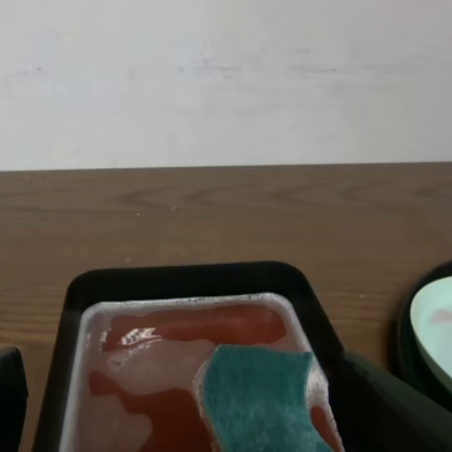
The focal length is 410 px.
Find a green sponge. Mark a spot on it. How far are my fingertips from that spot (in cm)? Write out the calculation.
Where the fingertips would meet: pixel (174, 371), depth: about 9.5 cm
Green sponge: pixel (255, 381), depth: about 25.1 cm
Forward = object depth - fingertip depth = 25.1 - 9.5 = 15.6 cm
Right of the fingertips: about 4.8 cm
Down from the fingertips: about 6.1 cm
Total distance = sqrt(forward^2 + right^2 + down^2) = sqrt(15.6^2 + 4.8^2 + 6.1^2) = 17.4 cm
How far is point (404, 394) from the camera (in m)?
0.070
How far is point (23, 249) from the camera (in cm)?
43.1
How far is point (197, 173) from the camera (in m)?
0.600
